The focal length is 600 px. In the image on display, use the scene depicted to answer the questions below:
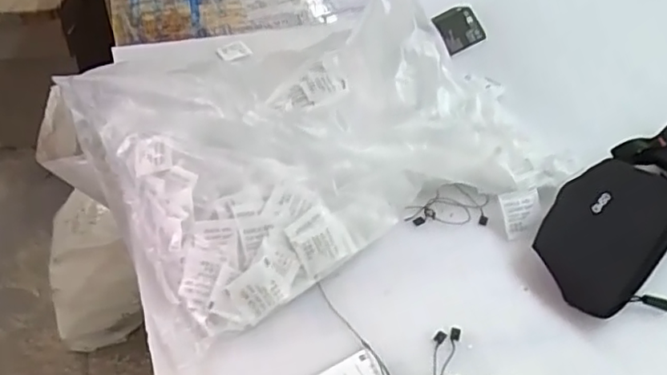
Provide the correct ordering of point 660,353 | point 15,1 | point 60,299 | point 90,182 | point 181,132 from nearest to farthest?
point 660,353 < point 181,132 < point 90,182 < point 60,299 < point 15,1

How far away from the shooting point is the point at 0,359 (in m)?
1.332

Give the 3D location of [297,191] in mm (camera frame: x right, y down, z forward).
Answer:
(-32, 3, 529)

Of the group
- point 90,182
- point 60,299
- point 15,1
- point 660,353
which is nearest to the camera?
point 660,353

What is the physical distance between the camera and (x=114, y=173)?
0.609m

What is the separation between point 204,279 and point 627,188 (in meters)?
0.403

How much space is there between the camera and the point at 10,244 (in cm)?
161.2

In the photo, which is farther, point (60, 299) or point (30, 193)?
point (30, 193)

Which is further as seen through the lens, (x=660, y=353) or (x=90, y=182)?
(x=90, y=182)

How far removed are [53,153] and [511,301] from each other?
3.154 ft

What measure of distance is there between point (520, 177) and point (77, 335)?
107.8cm

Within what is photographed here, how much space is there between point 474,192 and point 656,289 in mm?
175

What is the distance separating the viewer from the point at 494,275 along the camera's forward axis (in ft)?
1.803

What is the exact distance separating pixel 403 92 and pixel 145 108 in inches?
11.39

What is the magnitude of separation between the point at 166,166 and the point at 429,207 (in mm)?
259

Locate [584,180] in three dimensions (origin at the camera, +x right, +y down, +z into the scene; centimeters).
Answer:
(24.1, -0.7, 59.7)

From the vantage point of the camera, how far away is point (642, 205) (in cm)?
57.9

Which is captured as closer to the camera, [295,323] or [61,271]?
[295,323]

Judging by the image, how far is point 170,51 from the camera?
2.792 ft

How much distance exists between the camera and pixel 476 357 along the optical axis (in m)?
0.489

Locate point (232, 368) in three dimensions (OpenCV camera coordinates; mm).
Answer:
(-79, 142, 477)

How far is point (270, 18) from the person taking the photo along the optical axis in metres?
0.953

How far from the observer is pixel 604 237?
55.7cm
